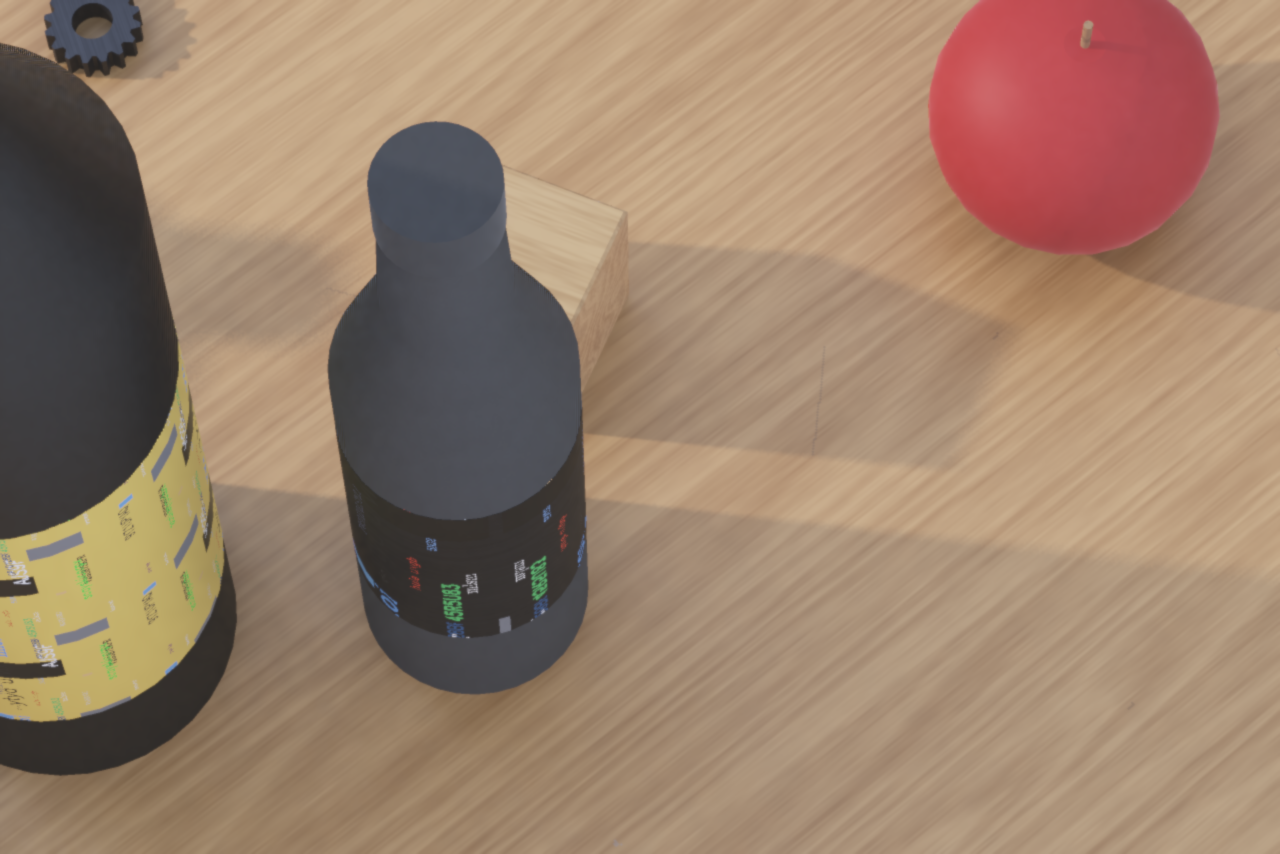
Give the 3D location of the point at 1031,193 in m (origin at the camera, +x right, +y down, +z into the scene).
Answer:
(0.103, -0.062, 1.156)

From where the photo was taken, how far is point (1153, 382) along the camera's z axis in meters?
1.189

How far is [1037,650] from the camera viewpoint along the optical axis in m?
1.157

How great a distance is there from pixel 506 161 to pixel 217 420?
0.111 metres

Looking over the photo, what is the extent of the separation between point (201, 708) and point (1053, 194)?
26.2cm

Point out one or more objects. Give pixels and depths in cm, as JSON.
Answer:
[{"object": "bottle", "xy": [459, 427], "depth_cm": 101.4}]

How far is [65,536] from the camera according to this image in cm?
101.0

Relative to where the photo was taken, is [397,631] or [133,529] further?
[397,631]

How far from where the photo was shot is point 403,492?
40.90 inches

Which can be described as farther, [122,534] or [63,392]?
[122,534]

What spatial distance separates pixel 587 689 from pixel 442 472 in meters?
0.144

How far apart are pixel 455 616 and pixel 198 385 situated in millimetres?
128

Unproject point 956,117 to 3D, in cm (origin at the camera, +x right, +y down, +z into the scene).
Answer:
(8.4, -8.2, 116.3)

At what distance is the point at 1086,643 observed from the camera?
115.7 centimetres

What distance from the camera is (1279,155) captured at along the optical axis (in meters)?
1.218

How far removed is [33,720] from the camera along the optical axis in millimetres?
1106

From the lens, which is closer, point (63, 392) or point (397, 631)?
point (63, 392)

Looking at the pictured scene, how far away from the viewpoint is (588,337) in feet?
3.830
